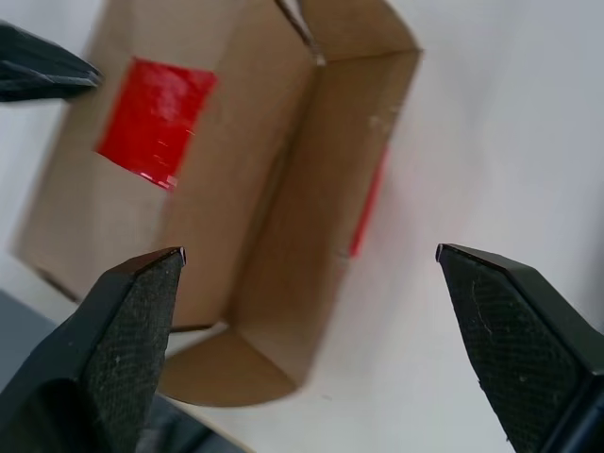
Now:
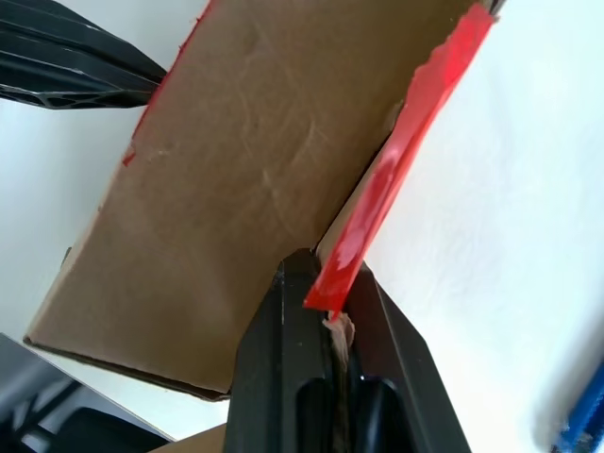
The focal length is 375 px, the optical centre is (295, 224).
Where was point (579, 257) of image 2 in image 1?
[597, 122]
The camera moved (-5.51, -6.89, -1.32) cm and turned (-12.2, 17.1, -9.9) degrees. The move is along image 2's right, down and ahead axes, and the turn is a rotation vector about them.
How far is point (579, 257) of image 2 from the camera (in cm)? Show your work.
In image 1: (597, 122)
Lens distortion: too large to triangulate
Depth by eye: about 17.0 cm
